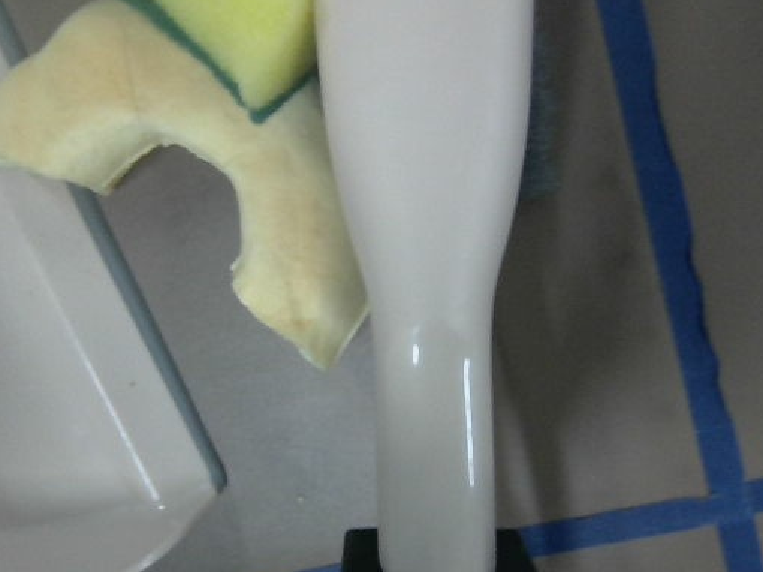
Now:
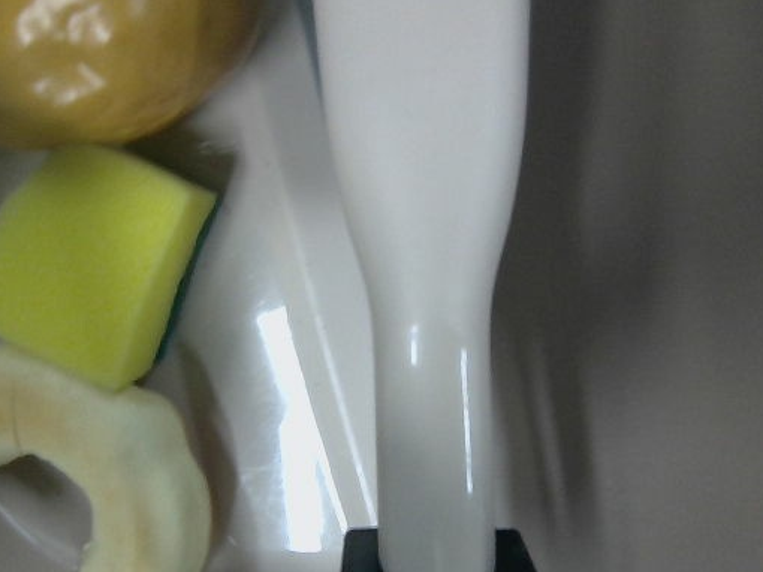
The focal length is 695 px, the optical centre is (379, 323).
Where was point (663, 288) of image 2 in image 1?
hidden
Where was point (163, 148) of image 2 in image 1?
out of view
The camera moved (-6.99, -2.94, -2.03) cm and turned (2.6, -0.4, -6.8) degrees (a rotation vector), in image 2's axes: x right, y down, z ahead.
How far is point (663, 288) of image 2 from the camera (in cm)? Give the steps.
In image 1: hidden, so can't triangulate
Depth: about 19.6 cm
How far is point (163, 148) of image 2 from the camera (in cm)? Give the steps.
In image 1: out of view, so can't triangulate
Depth: about 21.1 cm
